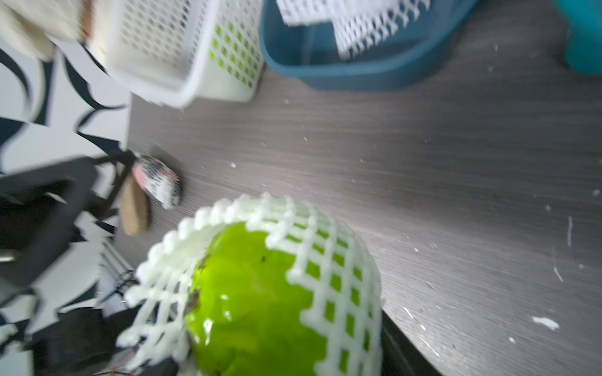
the spot at pixel (222, 12)/the spot at pixel (494, 127) farther from lens = The spot at pixel (222, 12).
distance from camera to the spot at pixel (267, 171) = 27.7 centimeters.
the spot at pixel (395, 238) depth from viewpoint = 18.8 centimeters.
distance from camera to the spot at pixel (266, 202) = 7.5 centimeters.
range the spot at pixel (299, 125) to the spot at pixel (69, 228) = 21.4 centimeters.
the spot at pixel (299, 125) depth value = 25.0 centimeters.
